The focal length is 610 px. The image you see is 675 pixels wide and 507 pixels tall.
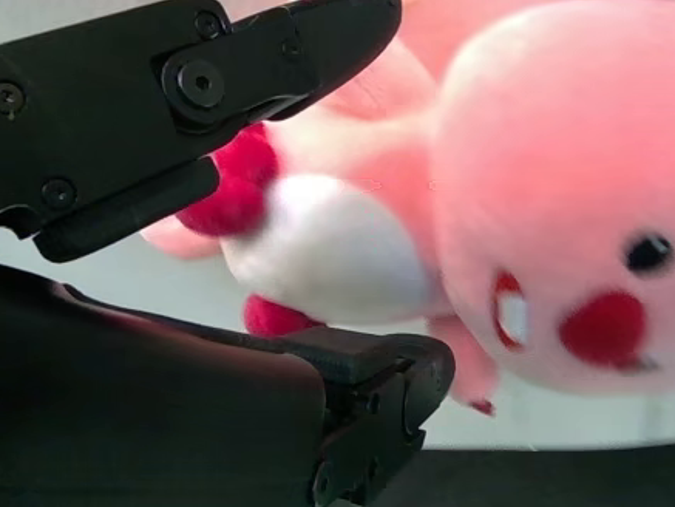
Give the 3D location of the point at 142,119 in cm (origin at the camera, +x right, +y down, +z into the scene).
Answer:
(-2.6, -1.8, 7.9)

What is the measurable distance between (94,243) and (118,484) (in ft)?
0.10

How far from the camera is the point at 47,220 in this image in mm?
72

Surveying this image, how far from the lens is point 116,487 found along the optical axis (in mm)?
65

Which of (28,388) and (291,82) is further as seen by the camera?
(291,82)

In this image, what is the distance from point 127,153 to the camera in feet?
0.26

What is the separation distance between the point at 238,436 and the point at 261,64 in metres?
0.05

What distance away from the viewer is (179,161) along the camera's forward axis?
0.08 metres

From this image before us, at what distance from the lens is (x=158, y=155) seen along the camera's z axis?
8.2 centimetres

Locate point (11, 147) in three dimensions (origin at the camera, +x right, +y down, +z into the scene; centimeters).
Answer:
(-3.7, -1.2, 6.9)

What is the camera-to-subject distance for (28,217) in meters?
0.07

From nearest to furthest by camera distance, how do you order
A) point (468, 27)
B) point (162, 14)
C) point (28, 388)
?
point (28, 388) < point (162, 14) < point (468, 27)

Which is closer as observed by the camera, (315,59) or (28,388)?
(28,388)

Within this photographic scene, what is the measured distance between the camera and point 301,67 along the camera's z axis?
9.6cm

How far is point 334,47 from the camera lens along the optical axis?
0.10m

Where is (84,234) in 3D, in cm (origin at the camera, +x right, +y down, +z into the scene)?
(-3.2, -0.2, 7.7)

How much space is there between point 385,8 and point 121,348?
77 mm

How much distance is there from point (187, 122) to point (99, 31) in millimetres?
16

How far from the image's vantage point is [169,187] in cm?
8.5

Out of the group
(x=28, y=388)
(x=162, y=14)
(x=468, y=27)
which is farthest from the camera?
(x=468, y=27)

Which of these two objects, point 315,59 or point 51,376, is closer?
point 51,376

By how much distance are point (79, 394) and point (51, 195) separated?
0.081ft
